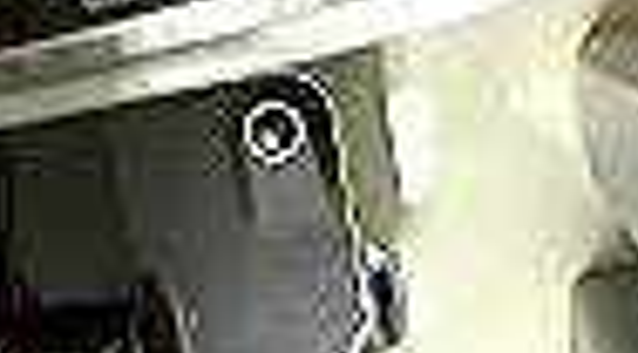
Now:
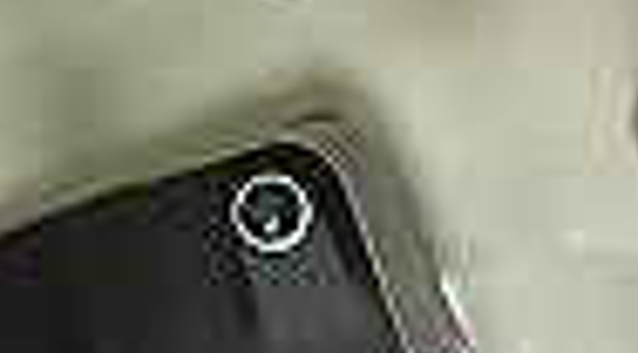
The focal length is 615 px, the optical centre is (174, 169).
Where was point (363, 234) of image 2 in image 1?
[339, 158]
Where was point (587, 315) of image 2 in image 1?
[499, 197]
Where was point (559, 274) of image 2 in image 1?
[487, 165]
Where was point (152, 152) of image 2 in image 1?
hidden
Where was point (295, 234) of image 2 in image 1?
[290, 150]
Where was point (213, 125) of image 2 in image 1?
hidden
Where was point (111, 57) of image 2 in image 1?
out of view
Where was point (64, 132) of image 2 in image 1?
out of view
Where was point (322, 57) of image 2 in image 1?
out of view
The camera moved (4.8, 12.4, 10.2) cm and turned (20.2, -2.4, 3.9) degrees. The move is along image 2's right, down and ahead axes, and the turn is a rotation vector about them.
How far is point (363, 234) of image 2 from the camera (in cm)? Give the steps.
Same point in image 1: (339, 158)
Lens distortion: small
With the camera's turn undone = (339, 158) rotated by (-20.2, 2.4, -3.9) degrees = (384, 371)
Shift in y = 371 - 234 = 137 px
Pixels from centre = 371 - 169 = 202 px
Depth = (focal length × move down - pixels from centre × move ahead) / shift = (615 × 12.4 - 202 × 10.2) / 137 = (7626 - 2060.4) / 137 = 5565.6 / 137 = 40.6 cm
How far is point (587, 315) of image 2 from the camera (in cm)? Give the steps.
Same point in image 1: (499, 197)
Lens distortion: small
With the camera's turn undone = (499, 197) rotated by (-20.2, 2.4, -3.9) degrees = (569, 404)
Shift in y = 404 - 315 = 89 px
Pixels from centre = 404 - 169 = 235 px
Depth = (focal length × move down - pixels from centre × move ahead) / shift = (615 × 12.4 - 235 × 10.2) / 89 = (7626 - 2397) / 89 = 5229 / 89 = 58.8 cm
